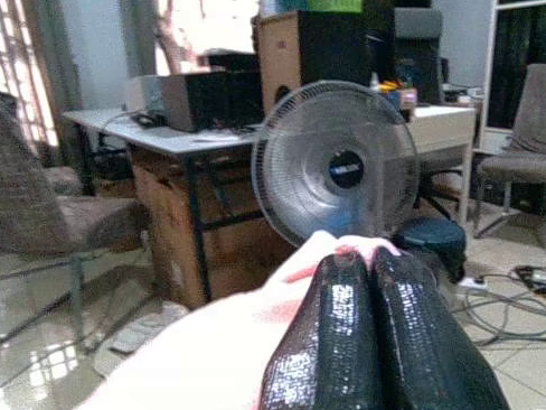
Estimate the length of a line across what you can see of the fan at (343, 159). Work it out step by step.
True size ≈ 41.4 cm
Edges: (252, 168), (415, 152)
Apparent size = √((415 − 252)² + (168 − 152)²) = 164 px
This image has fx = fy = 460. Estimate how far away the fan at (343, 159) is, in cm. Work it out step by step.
Distance = focal length × true size / apparent size = 460 × 41.4 / 164 = 116.1 cm
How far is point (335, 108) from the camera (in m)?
1.090
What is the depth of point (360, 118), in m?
1.114
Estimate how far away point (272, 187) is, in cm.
103.9
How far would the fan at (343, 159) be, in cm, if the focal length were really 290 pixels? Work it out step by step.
Distance = focal length × true size / apparent size = 290 × 41.4 / 164 = 73.2 cm
